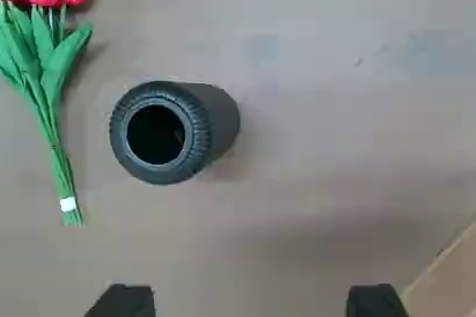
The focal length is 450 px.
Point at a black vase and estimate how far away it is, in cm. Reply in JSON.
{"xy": [169, 126], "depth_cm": 45.4}
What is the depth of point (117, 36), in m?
0.578
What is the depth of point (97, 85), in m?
0.588
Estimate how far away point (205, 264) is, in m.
0.614
